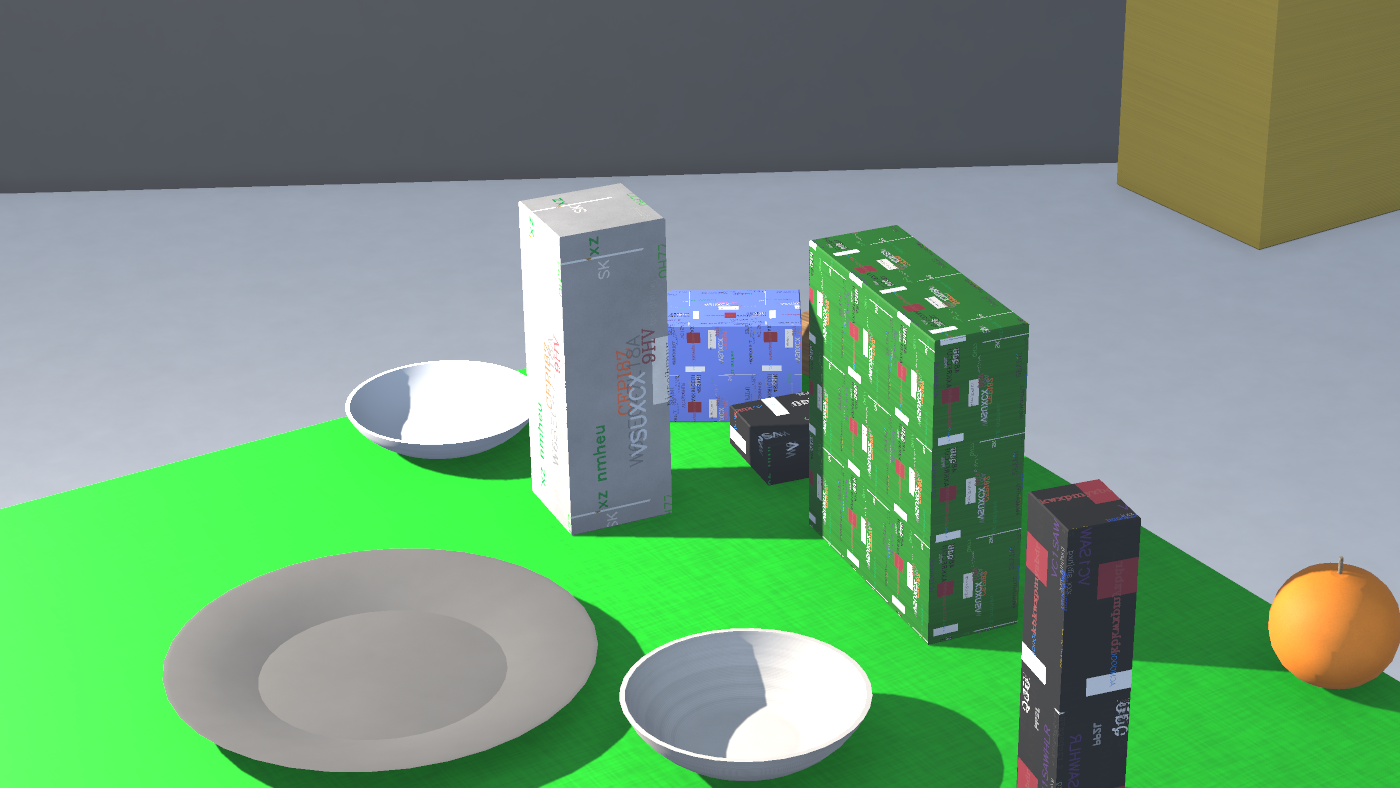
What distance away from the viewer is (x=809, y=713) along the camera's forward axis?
5.015 ft

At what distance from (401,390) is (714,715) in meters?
0.463

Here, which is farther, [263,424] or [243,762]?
[263,424]

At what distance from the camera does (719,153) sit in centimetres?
479.1

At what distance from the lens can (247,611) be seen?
162.9 cm

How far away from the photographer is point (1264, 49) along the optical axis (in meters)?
4.319

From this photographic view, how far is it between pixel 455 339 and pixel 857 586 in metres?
2.563

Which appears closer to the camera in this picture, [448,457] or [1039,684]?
[1039,684]

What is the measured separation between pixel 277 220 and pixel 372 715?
3.182 m

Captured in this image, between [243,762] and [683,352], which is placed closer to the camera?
[243,762]

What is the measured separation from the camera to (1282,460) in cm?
377.0

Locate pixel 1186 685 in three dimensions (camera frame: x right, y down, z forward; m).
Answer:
(0.279, 0.167, 1.562)

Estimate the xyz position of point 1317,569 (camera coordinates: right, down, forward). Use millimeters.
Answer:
(350, 100, 1546)

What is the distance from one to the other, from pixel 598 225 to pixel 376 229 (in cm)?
297.6

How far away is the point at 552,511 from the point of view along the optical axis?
5.780 feet

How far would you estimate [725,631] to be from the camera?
1557 millimetres

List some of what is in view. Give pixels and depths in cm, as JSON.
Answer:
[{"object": "box", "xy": [917, 430], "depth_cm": 156.5}]

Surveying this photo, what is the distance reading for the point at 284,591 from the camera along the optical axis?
1.650 meters
